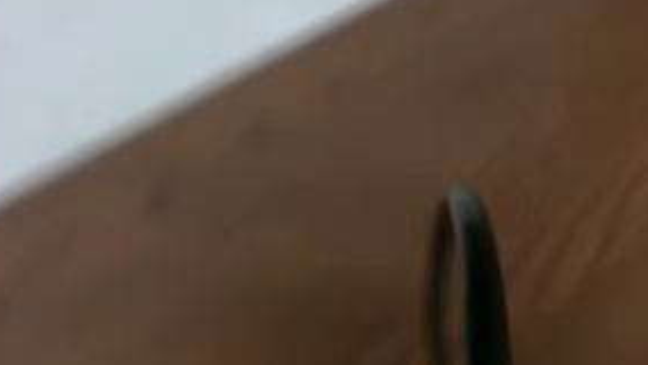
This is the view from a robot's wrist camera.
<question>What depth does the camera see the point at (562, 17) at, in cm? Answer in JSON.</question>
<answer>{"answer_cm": 63.1}</answer>
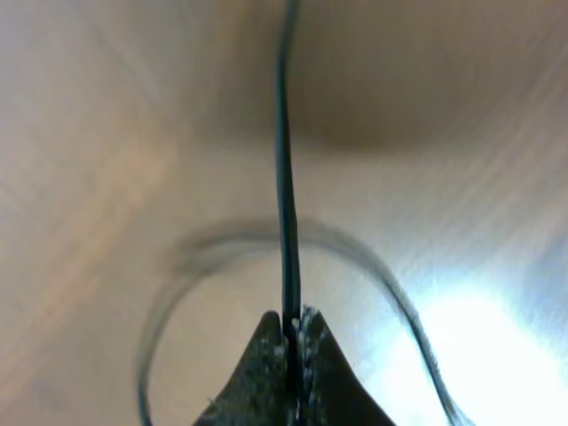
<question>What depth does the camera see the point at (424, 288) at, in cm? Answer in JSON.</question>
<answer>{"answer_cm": 19.3}</answer>
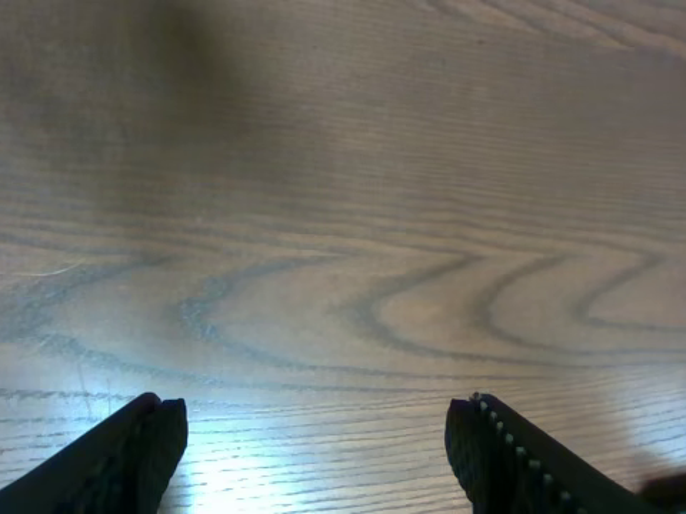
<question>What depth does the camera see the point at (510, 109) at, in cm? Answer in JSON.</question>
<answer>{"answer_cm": 36.7}</answer>
